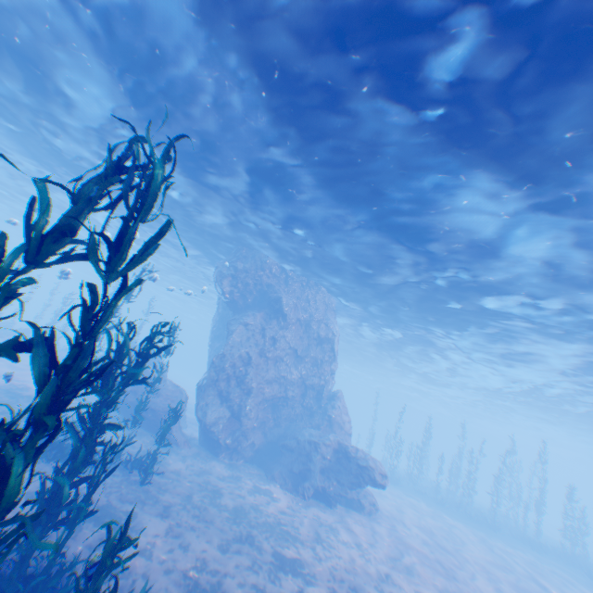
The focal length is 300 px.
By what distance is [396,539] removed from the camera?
14352 mm

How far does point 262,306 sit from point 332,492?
11701mm

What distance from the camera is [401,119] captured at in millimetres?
8469

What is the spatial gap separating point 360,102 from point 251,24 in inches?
135

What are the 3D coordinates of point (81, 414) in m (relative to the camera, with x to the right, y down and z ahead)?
(-4.24, 2.32, 5.83)

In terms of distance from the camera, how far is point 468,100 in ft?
24.3

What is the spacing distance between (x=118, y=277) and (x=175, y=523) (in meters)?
8.48

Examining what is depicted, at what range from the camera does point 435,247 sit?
1342cm

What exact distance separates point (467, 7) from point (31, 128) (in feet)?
69.8

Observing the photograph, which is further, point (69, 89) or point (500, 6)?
point (69, 89)

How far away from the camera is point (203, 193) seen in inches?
643

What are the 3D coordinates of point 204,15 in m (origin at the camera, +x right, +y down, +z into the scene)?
(-2.42, -7.39, 7.79)

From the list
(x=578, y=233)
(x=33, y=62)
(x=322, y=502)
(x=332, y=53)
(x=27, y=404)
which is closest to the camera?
(x=332, y=53)

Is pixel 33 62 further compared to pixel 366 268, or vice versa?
pixel 366 268

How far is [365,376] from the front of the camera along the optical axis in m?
62.9

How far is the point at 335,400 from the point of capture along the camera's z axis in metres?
21.0

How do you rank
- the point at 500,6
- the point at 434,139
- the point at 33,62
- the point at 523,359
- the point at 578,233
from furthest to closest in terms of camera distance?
the point at 523,359 → the point at 33,62 → the point at 578,233 → the point at 434,139 → the point at 500,6

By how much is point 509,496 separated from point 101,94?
45297 millimetres

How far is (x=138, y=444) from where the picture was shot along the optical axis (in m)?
13.9

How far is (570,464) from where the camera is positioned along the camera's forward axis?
7894 cm

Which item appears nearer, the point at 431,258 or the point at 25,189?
the point at 431,258

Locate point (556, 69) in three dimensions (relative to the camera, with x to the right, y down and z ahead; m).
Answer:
(5.51, -4.80, 6.29)

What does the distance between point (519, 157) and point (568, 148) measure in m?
1.01
